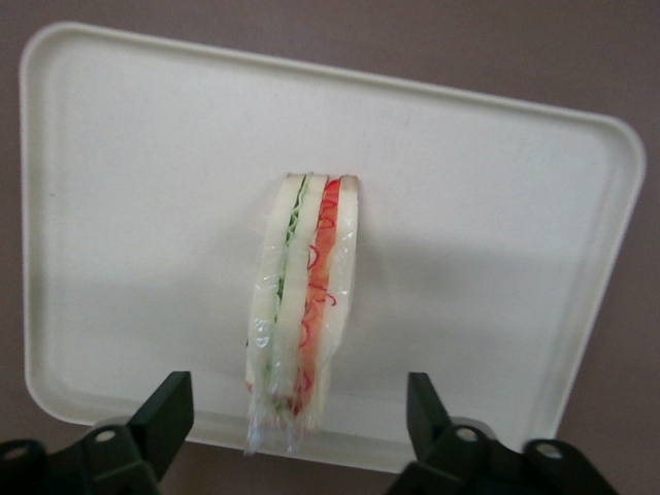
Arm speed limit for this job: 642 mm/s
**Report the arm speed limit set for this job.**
642 mm/s

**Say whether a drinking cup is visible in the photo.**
No, there isn't one.

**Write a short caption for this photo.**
Wrapped sandwich on a pale tray

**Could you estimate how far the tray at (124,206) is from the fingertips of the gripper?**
~17.8 centimeters

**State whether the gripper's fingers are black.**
Yes, they are black.

